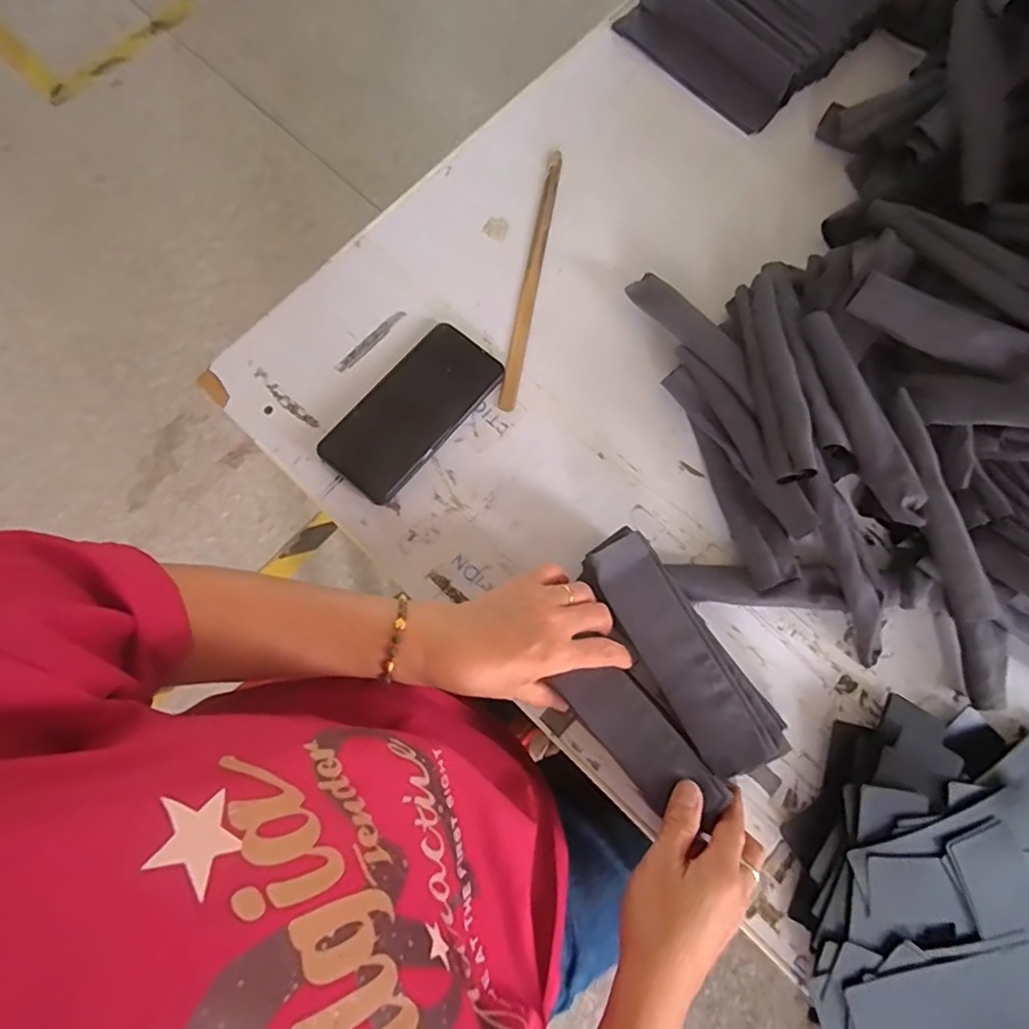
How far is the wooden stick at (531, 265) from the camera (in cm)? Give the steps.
Opposite edges: (557, 150), (505, 412)
Actual size across the view ≈ 24.7 cm
Apparent size = √((557 − 505)² + (412 − 150)²) = 267 px
Focal length ≈ 590 px
Distance = focal length × actual size ÷ apparent size = 590 × 24.7 ÷ 267 = 54.6 cm
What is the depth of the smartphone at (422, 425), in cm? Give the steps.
Opposite edges: (473, 342), (345, 479)
Actual size across the view ≈ 16.1 cm
Apparent size = √((473 − 345)² + (479 − 342)²) = 187 px
Distance = focal length × actual size ÷ apparent size = 590 × 16.1 ÷ 187 = 50.8 cm
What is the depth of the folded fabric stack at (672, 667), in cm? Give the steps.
Opposite edges: (595, 548), (760, 766)
Actual size across the view ≈ 20.8 cm
Apparent size = √((760 − 595)² + (766 − 548)²) = 273 px
Distance = focal length × actual size ÷ apparent size = 590 × 20.8 ÷ 273 = 45.0 cm
